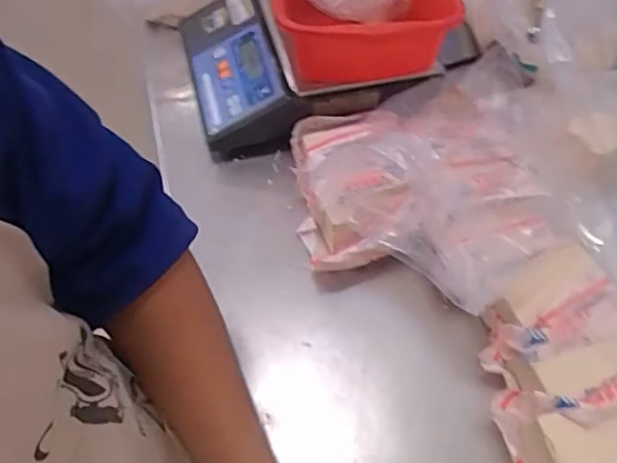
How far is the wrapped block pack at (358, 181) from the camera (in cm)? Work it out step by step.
Edges: (353, 114), (352, 268)
Actual span ~ 18.1 cm
Span in the image = sqrt((353 - 352)**2 + (268 - 114)**2) = 154 px
Focal length ~ 570 px
Distance from the camera = focal length * actual span / span in the image = 570 * 18.1 / 154 = 67.0 cm
